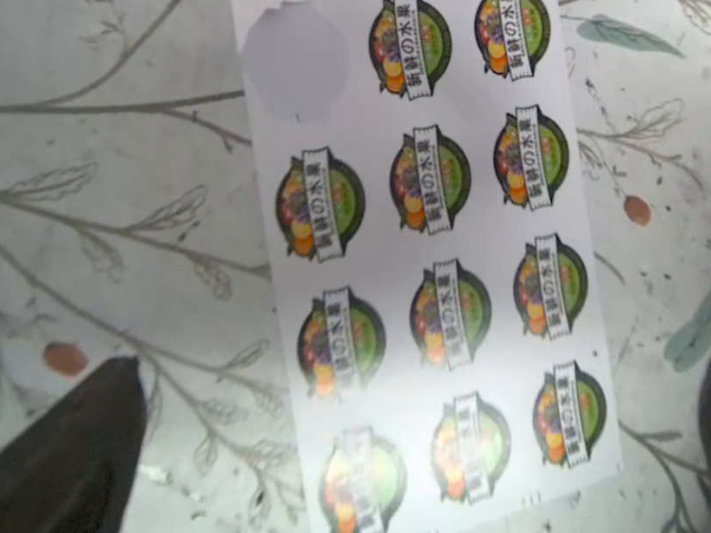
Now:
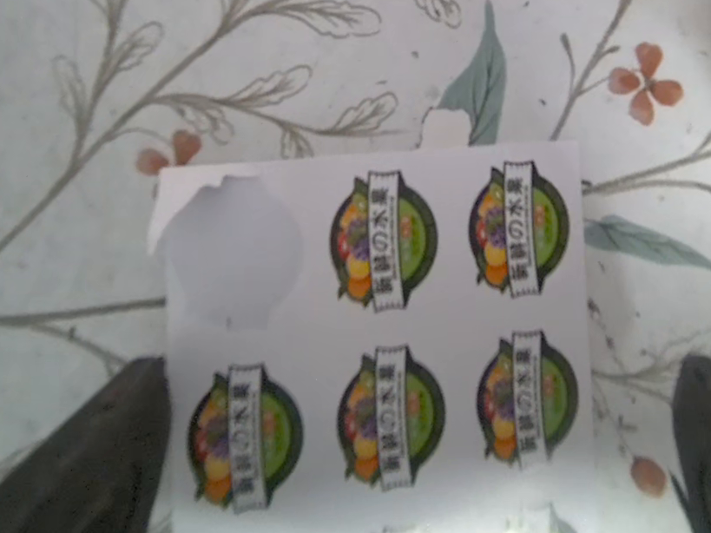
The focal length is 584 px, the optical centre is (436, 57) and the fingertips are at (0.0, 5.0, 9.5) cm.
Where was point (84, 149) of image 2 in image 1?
out of view
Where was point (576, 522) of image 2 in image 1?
[577, 246]
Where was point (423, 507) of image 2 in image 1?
[461, 244]
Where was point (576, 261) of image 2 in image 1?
[558, 51]
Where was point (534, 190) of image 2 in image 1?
out of view
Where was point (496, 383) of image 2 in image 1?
[506, 147]
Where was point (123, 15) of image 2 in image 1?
out of view
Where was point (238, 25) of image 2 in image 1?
out of view
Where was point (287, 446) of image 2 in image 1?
[354, 207]
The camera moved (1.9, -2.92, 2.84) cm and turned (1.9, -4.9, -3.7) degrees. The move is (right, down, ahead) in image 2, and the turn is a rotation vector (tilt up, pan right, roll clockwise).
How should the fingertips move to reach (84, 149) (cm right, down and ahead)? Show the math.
Match in image 1: out of view, so can't triangulate
Depth: about 9.5 cm
Right of the camera = (x - centre x) * depth / focal length = (84 - 436) * 9.5 / 584 = -5.7 cm
Down from the camera = (y - centre y) * depth / focal length = (149 - 57) * 9.5 / 584 = 1.5 cm
Offset = (right, down, depth) - fingertips = (-5.7, 1.5, 9.5) - (0.0, 5.0, 9.5) = (-5.7, -3.5, 0.0) cm
If I closed now, would that point be between the fingertips? no
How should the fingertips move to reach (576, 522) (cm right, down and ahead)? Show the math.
Match in image 1: (577, 246)
Lens distortion: small
Without the rotation = (577, 246) rotated by (-1.9, 4.9, 3.7) degrees = (619, 283)
Disparity in y = 283 - 522 = -239 px
Pixels from centre = 283 - 57 = 226 px
Depth = (focal length * move down - pixels from centre * move ahead) / disparity = (584 * (-2.92) - 226 * 2.84) / (-239) = (-1705.28 - 641.84) / (-239) = -2347.12 / (-239) = 9.8 cm
Right of the camera: about 2.4 cm
Down from the camera: about 7.4 cm
Offset = (right, down, depth) - fingertips = (2.4, 7.4, 9.8) - (0.0, 5.0, 9.5) = (2.4, 2.4, 0.3) cm
If I closed now, would that point be between the fingertips? no
